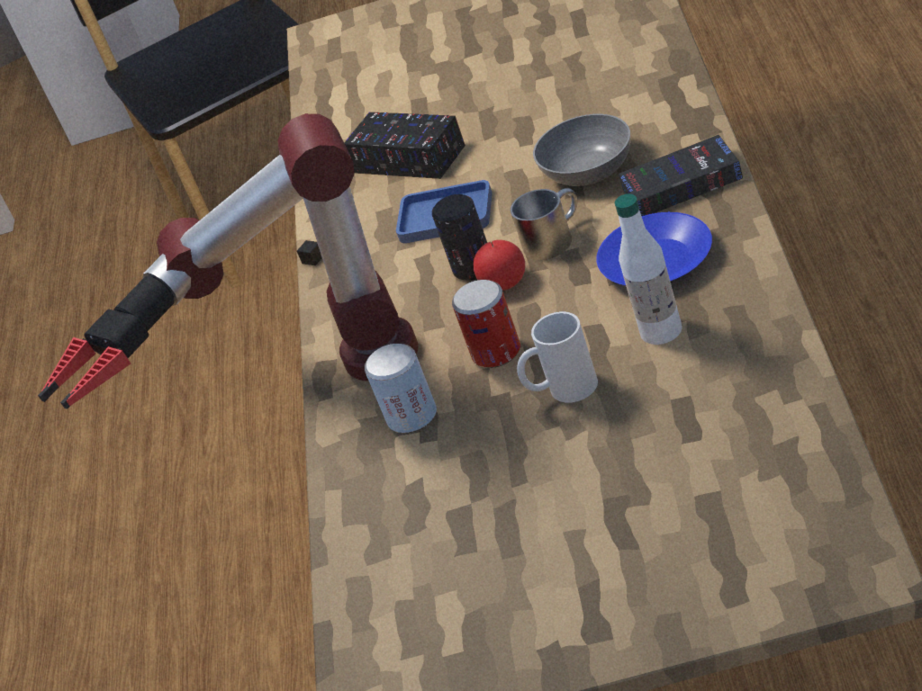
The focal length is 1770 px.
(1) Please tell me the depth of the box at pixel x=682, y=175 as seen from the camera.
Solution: About 2.71 m.
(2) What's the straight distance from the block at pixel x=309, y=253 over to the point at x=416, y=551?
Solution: About 0.71 m.
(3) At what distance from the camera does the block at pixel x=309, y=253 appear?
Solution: About 2.84 m.
